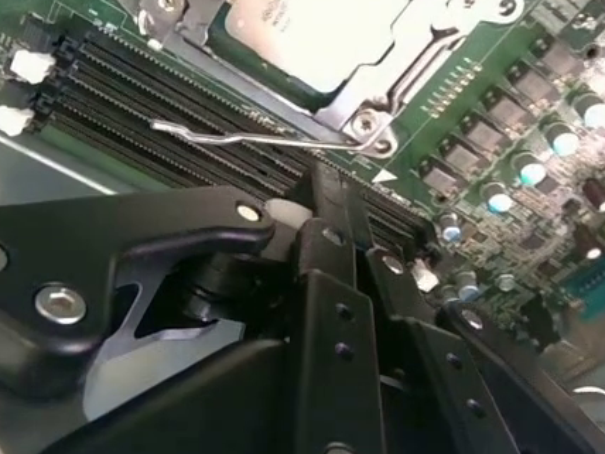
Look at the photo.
Query: How far is the point at (291, 120) from me, looking through this camera?
Result: around 18.7 cm
Query: Where along the depth axis is the point at (89, 362), counting from the camera?
Result: around 6.9 cm
Query: How far is the point at (291, 120) to the point at (310, 65)?
Result: around 2.4 cm
Query: Depth of the point at (279, 268) from the viewer?
Result: around 11.2 cm
Query: Estimate the camera's range to the point at (245, 408).
Result: around 7.3 cm
Query: Please tell me the depth of the point at (310, 65) as seen from the camera.
Result: around 16.7 cm
Query: Estimate the true distance between the point at (279, 268) and the point at (601, 173).
Result: around 14.4 cm
